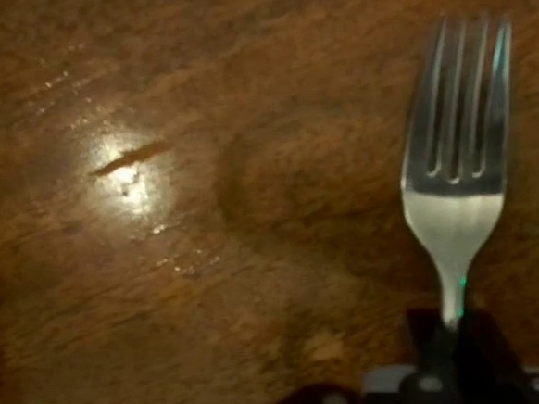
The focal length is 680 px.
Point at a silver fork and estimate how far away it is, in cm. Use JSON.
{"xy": [454, 157], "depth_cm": 16.1}
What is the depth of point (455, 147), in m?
0.161
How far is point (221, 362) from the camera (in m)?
0.180
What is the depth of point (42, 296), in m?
0.179
